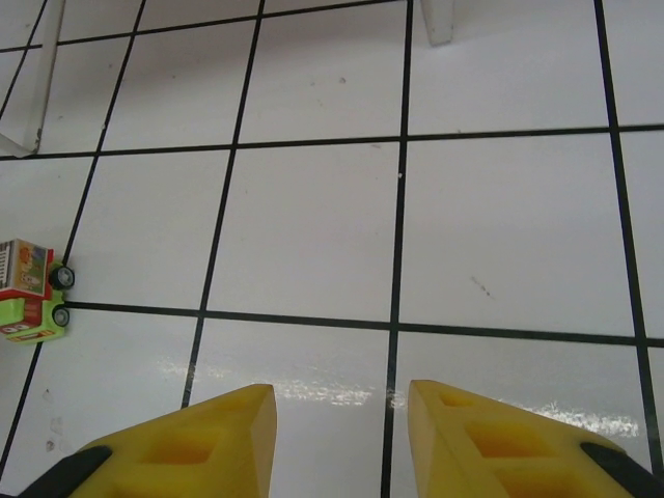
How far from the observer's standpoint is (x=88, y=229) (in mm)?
250

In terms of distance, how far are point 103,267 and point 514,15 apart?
27.6 cm

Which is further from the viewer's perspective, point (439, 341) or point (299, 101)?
point (299, 101)

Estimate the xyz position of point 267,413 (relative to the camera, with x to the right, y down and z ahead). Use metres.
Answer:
(-0.013, 0.033, 0.084)

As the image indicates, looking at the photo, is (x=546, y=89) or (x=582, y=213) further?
(x=546, y=89)

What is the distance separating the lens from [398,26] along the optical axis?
244 millimetres

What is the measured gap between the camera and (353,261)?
20.4 cm

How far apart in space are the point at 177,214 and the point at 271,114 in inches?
3.18

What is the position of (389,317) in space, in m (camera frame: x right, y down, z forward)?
(0.027, 0.030, 0.191)

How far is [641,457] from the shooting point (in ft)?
0.503

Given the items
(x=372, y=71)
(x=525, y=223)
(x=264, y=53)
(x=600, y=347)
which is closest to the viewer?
(x=600, y=347)

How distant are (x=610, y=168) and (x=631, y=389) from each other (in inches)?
3.87

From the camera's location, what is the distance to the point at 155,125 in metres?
0.265

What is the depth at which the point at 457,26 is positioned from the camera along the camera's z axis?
9.21 inches

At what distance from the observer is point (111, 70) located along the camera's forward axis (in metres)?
0.291

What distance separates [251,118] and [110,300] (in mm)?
134

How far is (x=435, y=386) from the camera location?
0.085 m
